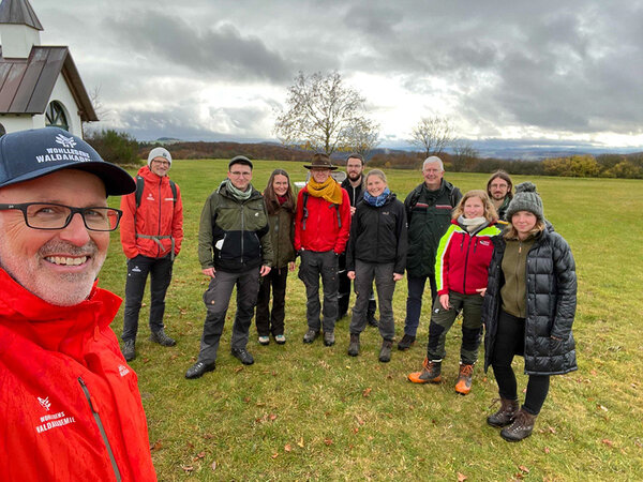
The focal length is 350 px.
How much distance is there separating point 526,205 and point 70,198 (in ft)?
11.5

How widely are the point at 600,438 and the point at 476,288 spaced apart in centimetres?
195

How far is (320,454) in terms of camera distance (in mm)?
3400

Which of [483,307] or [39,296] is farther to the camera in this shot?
[483,307]

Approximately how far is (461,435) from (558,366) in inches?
47.8

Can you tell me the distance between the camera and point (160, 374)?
4.50 meters

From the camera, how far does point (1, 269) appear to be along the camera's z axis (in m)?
1.12

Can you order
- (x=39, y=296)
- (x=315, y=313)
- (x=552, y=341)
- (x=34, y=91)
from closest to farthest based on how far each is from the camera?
1. (x=39, y=296)
2. (x=552, y=341)
3. (x=315, y=313)
4. (x=34, y=91)

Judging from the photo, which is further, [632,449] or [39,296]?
[632,449]

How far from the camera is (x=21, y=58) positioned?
541 inches

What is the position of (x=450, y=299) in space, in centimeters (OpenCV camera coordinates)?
(158, 72, 429)

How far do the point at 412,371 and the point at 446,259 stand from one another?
5.55 feet

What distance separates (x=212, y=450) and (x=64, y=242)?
2949 millimetres

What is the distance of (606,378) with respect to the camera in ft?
15.7

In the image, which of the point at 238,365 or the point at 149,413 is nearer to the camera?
the point at 149,413

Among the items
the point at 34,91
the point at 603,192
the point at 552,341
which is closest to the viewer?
the point at 552,341

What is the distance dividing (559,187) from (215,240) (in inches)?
1532

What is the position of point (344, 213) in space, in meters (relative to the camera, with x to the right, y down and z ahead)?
(0.35, -0.41, 5.25)

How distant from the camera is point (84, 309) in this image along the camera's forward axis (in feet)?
4.16

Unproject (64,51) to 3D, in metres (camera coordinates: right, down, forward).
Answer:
(-10.09, -7.44, 13.78)

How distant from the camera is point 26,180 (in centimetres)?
111

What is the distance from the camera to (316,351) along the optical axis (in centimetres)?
526

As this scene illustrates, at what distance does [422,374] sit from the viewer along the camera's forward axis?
4.56 metres
